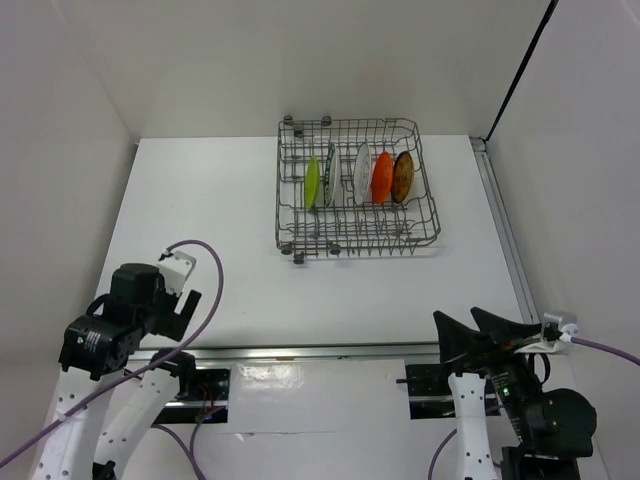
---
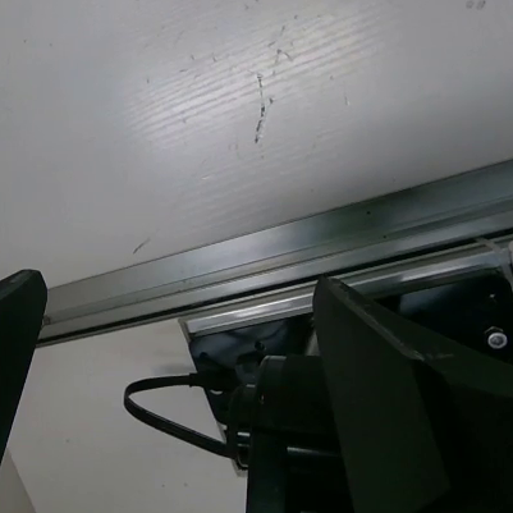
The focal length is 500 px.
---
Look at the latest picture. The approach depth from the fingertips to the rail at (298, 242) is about 4.4 inches.
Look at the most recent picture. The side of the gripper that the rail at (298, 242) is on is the right.
